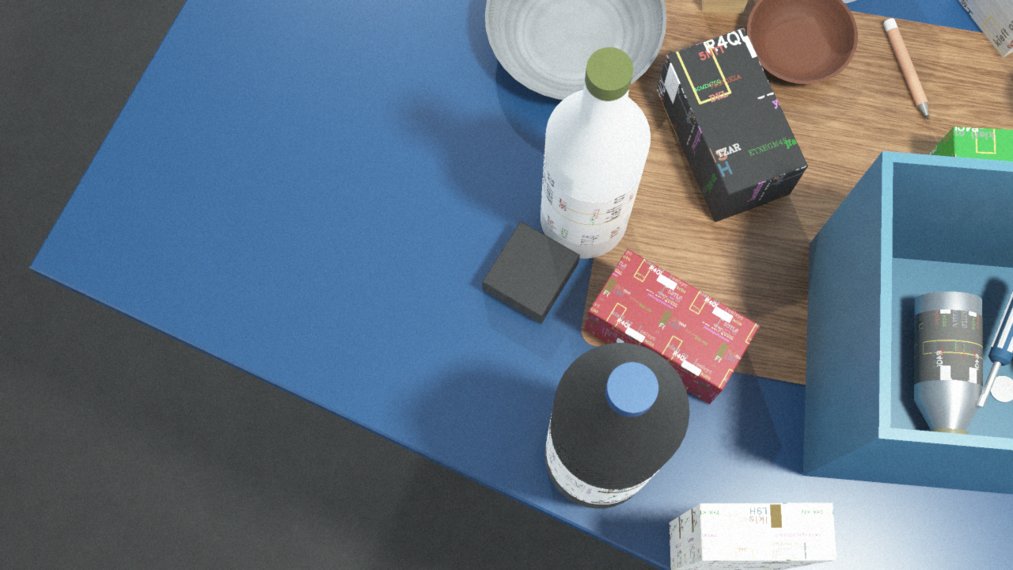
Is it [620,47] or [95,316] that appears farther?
[95,316]

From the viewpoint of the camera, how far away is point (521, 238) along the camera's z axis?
3.441ft

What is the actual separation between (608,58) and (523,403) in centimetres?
35.1

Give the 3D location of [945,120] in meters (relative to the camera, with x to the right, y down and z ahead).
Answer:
(0.389, -0.146, 1.103)

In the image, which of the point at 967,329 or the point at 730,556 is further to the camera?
the point at 967,329

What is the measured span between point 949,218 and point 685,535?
1.043ft

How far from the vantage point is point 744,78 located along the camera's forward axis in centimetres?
103.4

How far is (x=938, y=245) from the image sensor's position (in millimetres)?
1023

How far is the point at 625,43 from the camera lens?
1116 mm

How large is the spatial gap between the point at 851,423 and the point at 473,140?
0.417 m

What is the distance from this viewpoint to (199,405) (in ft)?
5.787

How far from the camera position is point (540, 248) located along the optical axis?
1.047m

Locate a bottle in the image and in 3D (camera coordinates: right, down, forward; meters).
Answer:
[594, 158], at (0.062, -0.088, 0.871)

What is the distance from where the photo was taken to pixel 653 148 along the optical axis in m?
1.097

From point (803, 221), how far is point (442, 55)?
0.353 metres

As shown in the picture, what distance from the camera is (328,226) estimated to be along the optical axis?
1.082 meters

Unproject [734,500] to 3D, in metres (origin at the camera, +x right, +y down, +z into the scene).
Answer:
(0.187, 0.177, 1.019)

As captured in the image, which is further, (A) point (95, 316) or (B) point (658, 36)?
(A) point (95, 316)
